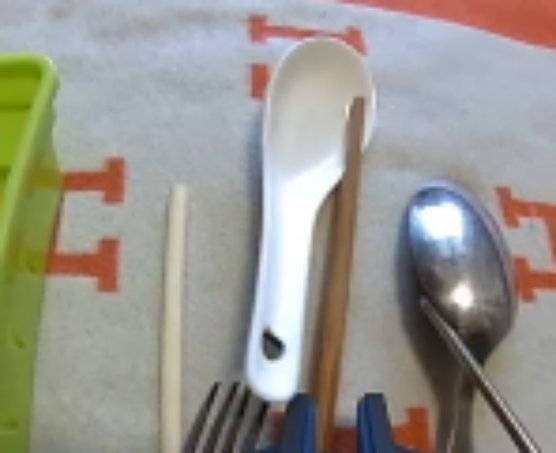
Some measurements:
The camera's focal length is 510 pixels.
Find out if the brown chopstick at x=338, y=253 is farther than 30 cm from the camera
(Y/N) N
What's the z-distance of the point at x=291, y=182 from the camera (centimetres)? 16 cm
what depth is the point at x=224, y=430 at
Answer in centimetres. 13 cm
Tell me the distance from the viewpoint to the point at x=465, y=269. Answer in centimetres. 15 cm
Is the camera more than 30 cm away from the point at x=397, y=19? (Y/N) N
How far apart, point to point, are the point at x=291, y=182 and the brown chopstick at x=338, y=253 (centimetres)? 3 cm
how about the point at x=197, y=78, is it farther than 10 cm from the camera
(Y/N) Y
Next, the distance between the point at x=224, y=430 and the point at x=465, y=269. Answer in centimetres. 9 cm
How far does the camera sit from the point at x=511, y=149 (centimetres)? 18 cm
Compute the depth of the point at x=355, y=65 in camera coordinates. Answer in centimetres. 18 cm
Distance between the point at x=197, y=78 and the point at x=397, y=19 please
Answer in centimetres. 9 cm
